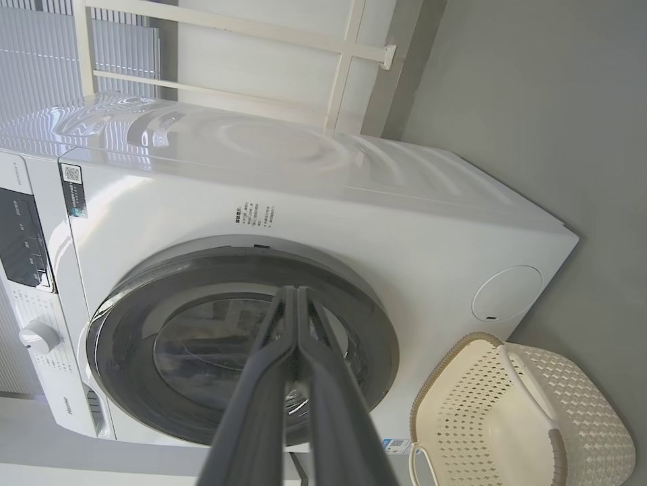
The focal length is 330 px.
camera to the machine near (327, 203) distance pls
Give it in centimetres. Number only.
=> 38.8
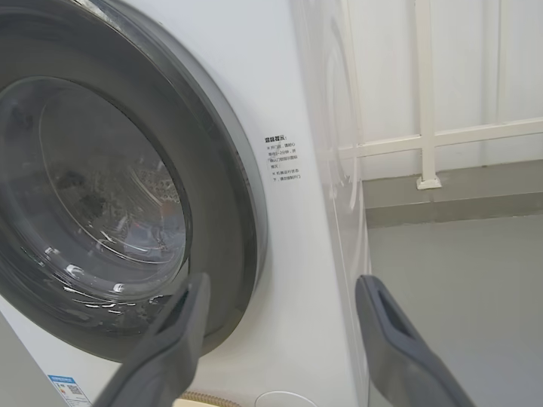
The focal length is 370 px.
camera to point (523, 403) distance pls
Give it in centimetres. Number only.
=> 53.0
